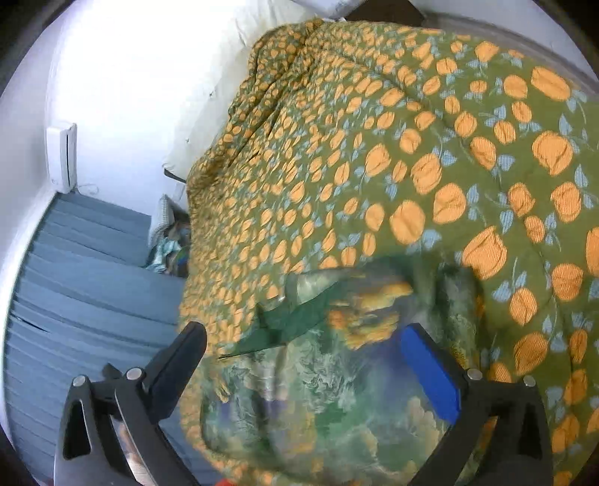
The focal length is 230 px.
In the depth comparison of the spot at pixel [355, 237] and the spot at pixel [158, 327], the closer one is the spot at pixel [355, 237].
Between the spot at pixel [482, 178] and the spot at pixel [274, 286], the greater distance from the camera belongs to the spot at pixel [274, 286].
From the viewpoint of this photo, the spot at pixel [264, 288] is 20.0 inches away.
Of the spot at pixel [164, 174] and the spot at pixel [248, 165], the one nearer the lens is the spot at pixel [248, 165].
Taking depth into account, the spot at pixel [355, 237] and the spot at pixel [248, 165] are 30.1 inches apart.
